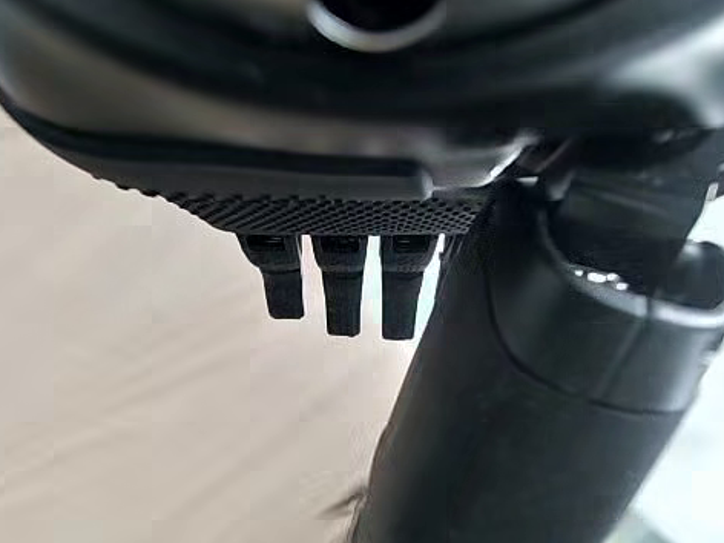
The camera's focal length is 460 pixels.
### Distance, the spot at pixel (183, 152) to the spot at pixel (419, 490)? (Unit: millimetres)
They're about 61mm apart.

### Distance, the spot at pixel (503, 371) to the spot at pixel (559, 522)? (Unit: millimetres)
They're about 27mm apart.

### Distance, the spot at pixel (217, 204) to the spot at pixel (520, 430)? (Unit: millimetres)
They're about 62mm apart.

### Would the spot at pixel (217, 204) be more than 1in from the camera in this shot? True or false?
True

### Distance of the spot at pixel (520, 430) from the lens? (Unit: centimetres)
Looks like 6.1cm.

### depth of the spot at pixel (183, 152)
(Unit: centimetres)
It's 6.0cm away.

